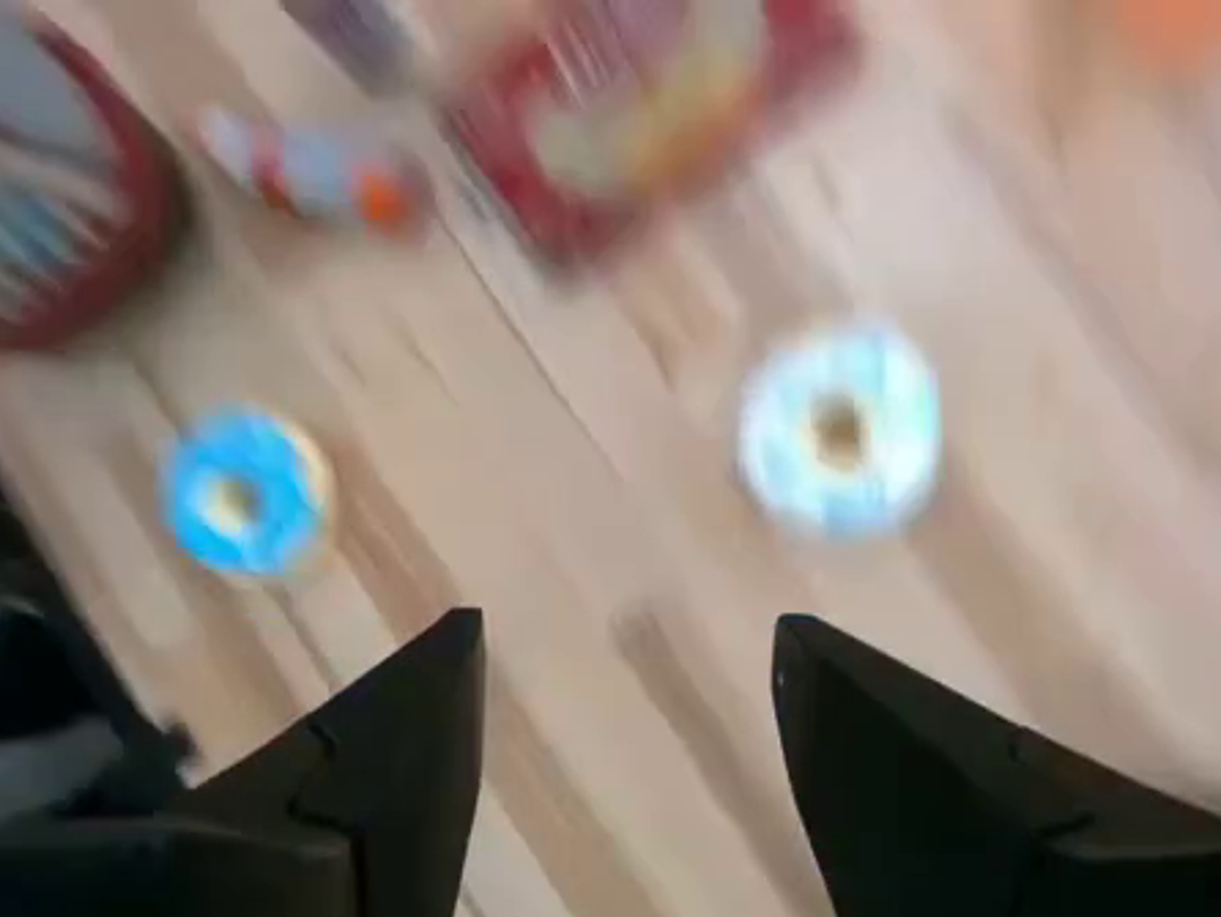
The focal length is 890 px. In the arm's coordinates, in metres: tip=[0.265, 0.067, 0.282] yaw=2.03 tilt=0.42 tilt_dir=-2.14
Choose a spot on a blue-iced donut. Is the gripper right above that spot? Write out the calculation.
Blue-iced donut: at (841, 409)
Going straight down, the gripper lands at: (722, 533)
Gap right in the image ≈ 0.048 m
Gap up in the image ≈ 0.052 m
Image right, in the arm's axes = (cos(yaw), sin(yaw)) = (cos(2.03), sin(2.03)) = (-0.443, 0.896)
Image up, in the arm's axes = (-sin(yaw), cos(yaw)) = (-0.896, -0.443)
Move = gap right × image right + gap up × image up = 0.048 × (-0.443, 0.896) + 0.052 × (-0.896, -0.443) = (-0.068, 0.020) m
New position = tip + move = (0.265, 0.067) + (-0.068, 0.020) = (0.197, 0.087) m
Distance to move = √((-0.068)² + 0.020²) = 0.071 m
Lined up (within 0.02 m)? 0.071 ≥ 0.02, so no
